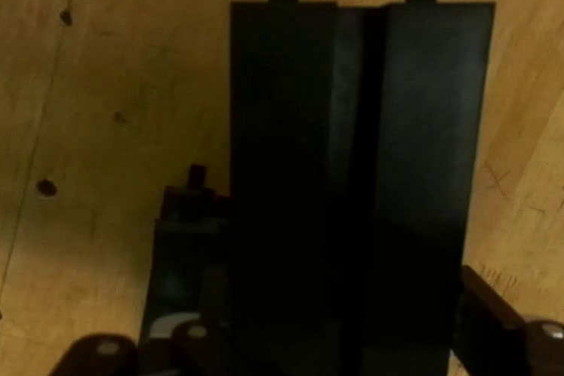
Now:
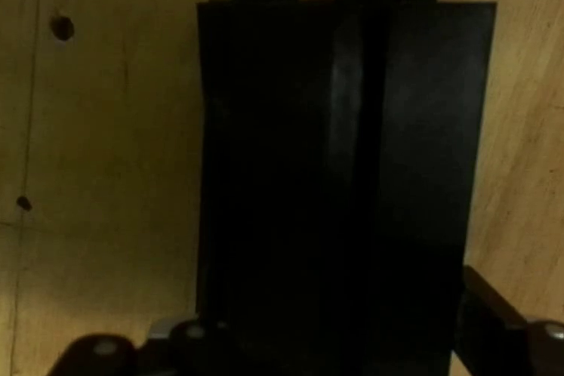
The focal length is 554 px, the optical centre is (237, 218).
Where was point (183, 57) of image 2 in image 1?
[139, 220]
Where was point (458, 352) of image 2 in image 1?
on the gripper
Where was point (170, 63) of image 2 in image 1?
[128, 223]
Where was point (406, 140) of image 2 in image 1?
moved
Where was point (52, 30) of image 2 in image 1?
[38, 190]
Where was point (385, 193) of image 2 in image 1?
moved
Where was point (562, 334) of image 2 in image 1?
on the gripper
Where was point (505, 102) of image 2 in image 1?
hidden
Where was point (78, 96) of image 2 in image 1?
[53, 239]
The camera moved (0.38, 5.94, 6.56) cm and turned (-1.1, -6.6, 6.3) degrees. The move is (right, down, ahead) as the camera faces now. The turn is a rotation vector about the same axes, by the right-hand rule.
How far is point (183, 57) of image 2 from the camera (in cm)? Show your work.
In image 1: (139, 220)
Lens distortion: small
Without the rotation = (139, 220) rotated by (1.1, 6.6, -6.3) degrees = (204, 217)
Shift in y = 217 - 57 = 160 px
Pixels from centre = 217 - 218 = -1 px
Depth = (focal length × move down - pixels from centre × move ahead) / shift = (554 × 5.94 - (-1) × 6.56) / 160 = (3290.76 - (-6.56)) / 160 = 3297.32 / 160 = 20.6 cm
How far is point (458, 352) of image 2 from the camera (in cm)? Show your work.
In image 1: it moves with the camera, so can't triangulate
Depth by eye ≈ 15.8 cm
